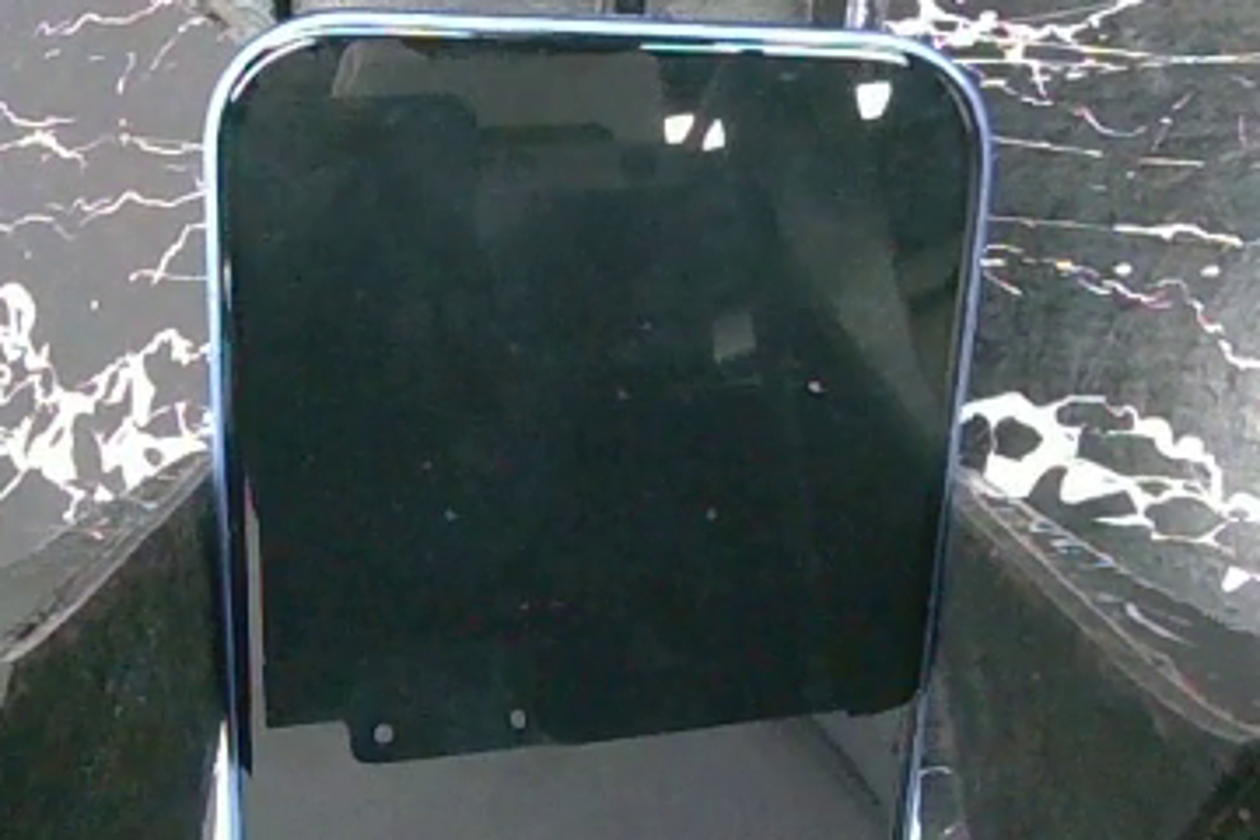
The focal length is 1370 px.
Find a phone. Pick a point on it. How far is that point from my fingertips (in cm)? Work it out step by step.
Where the fingertips would meet: pixel (596, 505), depth ≈ 14.9 cm
Phone: pixel (596, 306), depth ≈ 12.6 cm
Forward = object depth - fingertip depth = 12.6 - 14.9 = -2.3 cm
Right of the fingertips ≈ 0.0 cm
Down from the fingertips ≈ -2.1 cm
Straight-line distance = sqrt(forward^2 + right^2 + down^2) = sqrt((-2.3)^2 + 0.0^2 + (-2.1)^2) = 3.1 cm
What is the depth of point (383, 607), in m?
0.131
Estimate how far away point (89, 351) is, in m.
0.426
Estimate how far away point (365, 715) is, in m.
0.134
